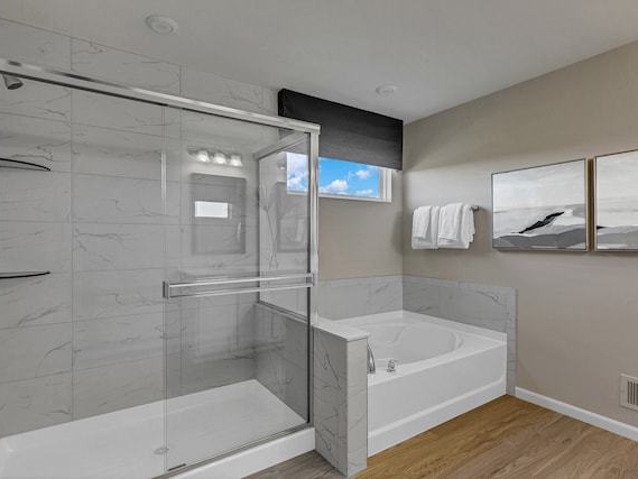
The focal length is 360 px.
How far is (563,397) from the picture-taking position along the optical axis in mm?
2469

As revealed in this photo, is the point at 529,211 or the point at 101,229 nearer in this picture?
the point at 101,229

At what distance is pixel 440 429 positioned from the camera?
2295 millimetres

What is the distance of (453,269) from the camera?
10.4 ft

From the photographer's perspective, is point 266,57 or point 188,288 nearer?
point 188,288

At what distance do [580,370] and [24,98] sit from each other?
145 inches

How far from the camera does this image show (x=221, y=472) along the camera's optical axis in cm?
177

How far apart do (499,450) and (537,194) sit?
1667 millimetres

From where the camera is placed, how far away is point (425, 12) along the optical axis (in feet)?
6.15

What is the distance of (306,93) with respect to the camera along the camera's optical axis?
9.35ft

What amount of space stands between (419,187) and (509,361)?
1.64m

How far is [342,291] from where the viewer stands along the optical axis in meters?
3.22

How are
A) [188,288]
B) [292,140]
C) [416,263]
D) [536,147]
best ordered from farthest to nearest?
1. [416,263]
2. [536,147]
3. [292,140]
4. [188,288]

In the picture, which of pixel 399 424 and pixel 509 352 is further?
pixel 509 352

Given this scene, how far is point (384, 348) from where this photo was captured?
3.21 meters

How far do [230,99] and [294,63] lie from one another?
0.56 meters

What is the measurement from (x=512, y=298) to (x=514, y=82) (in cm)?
159

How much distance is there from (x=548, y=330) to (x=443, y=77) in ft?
6.28

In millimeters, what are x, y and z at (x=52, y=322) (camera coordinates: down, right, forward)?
(471, -1515, 2030)

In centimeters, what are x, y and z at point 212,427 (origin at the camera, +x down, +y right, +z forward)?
(95, -54, 183)

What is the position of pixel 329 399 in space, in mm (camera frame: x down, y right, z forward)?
(874, 53, 1979)

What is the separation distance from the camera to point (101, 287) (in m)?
2.17

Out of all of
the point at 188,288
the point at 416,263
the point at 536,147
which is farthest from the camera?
the point at 416,263
